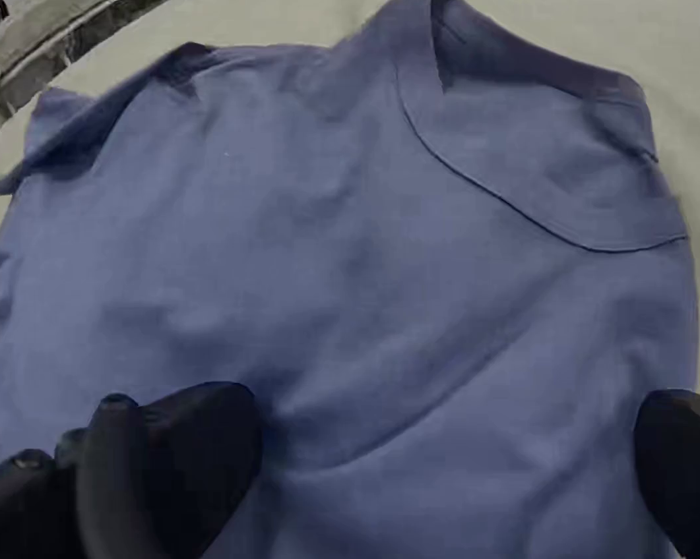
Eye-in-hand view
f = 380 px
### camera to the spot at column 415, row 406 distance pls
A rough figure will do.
Approximately 10cm

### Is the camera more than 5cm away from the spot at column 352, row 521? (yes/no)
Yes

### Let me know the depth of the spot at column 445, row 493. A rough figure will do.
Approximately 9cm

